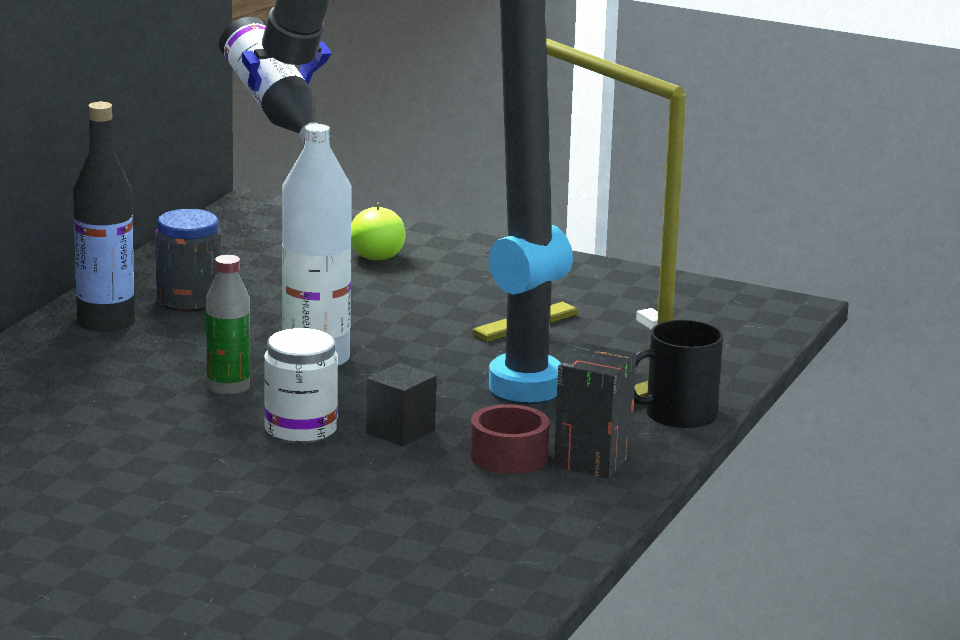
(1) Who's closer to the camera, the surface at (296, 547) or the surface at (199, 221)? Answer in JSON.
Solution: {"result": "surface at (296, 547)"}
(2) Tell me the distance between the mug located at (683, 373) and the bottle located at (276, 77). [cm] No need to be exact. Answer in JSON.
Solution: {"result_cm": 70}
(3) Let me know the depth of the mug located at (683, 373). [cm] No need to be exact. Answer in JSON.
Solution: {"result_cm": 333}
